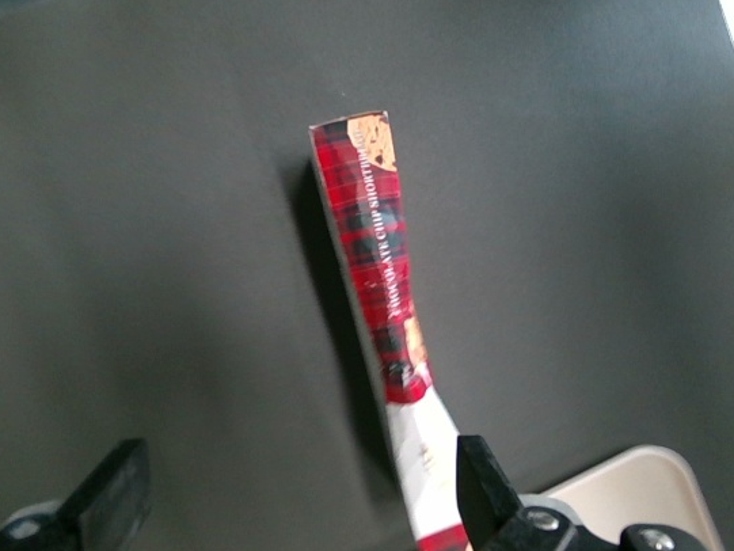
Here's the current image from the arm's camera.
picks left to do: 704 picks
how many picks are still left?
704 picks

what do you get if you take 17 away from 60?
60 minus 17 is 43.

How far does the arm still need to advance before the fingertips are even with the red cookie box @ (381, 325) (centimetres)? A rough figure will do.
roughly 11 centimetres

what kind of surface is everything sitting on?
a plain dark grey surface

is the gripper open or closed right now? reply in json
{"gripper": "open"}

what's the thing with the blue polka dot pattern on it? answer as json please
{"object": "shortbread box", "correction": "nothing here has blue polka dots; the box has a red and black plaid pattern"}

